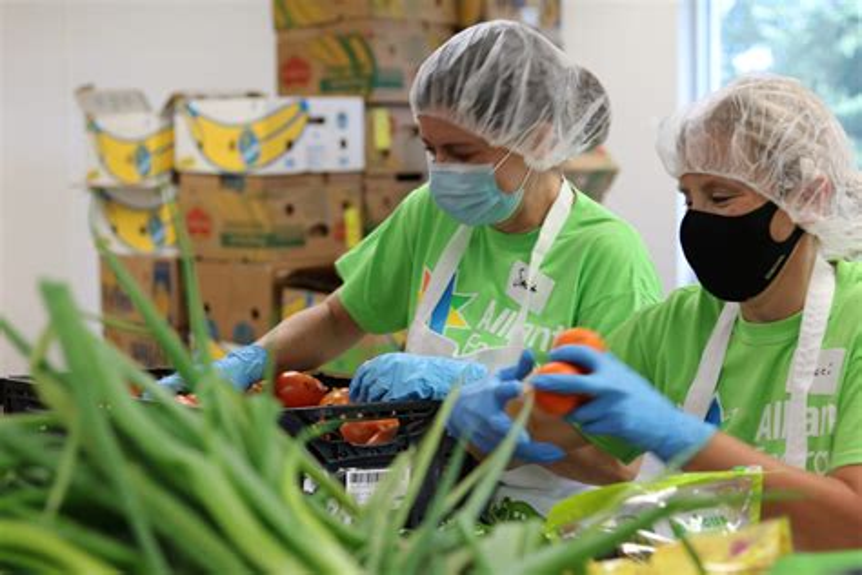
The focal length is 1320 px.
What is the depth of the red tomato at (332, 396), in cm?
197.9
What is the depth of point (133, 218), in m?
4.902
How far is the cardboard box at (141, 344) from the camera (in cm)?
473.4
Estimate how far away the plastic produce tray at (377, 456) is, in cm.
161.5
